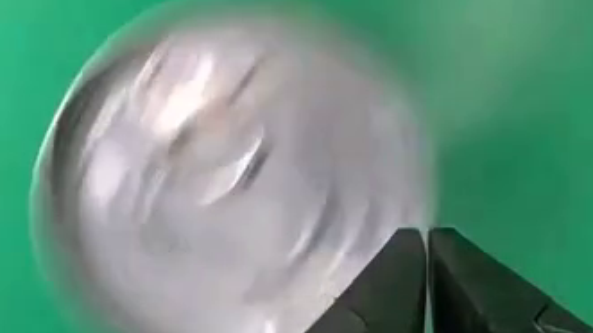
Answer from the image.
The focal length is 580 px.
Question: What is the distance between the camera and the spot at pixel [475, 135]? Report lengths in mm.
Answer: around 155 millimeters

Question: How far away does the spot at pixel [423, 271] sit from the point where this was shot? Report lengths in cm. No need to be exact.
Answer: around 9 centimeters

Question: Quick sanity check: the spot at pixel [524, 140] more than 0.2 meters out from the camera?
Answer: nope

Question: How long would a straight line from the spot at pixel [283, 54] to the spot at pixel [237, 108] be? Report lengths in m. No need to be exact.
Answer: around 0.02 meters

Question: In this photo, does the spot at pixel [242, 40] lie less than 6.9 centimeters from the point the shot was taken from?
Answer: nope

